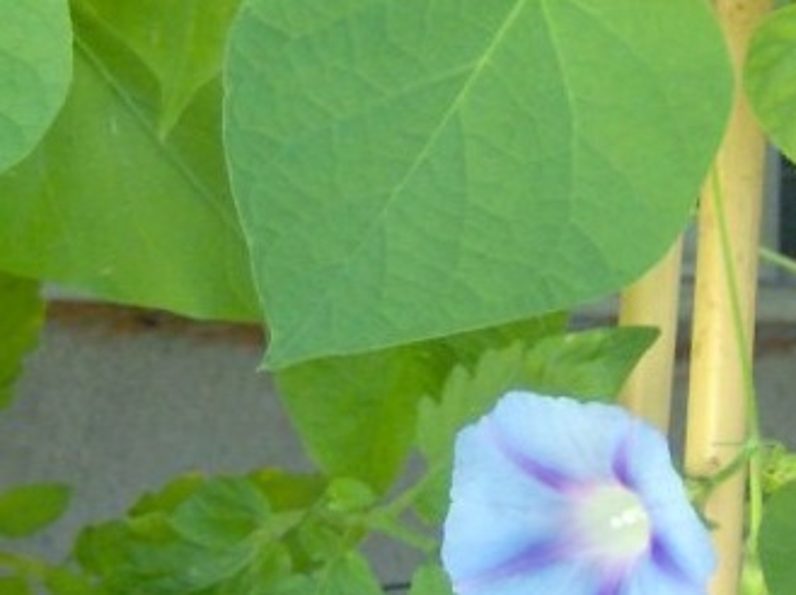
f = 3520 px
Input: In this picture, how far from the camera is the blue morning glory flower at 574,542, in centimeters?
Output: 78.2 centimeters
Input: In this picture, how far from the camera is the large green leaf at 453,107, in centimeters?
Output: 70.2 centimeters
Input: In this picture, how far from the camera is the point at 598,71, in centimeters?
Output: 71.0 centimeters
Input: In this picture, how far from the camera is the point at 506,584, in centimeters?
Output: 77.6 centimeters
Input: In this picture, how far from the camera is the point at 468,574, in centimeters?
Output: 77.0 centimeters
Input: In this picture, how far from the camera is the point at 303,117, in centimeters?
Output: 68.9 centimeters
